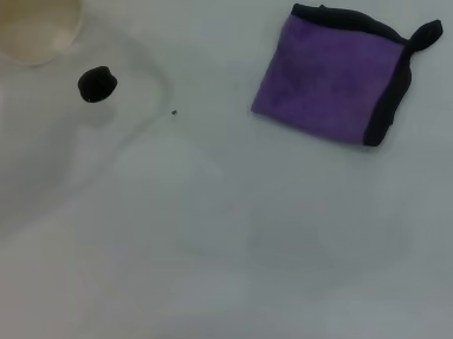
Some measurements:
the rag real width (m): 0.120
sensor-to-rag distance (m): 0.590
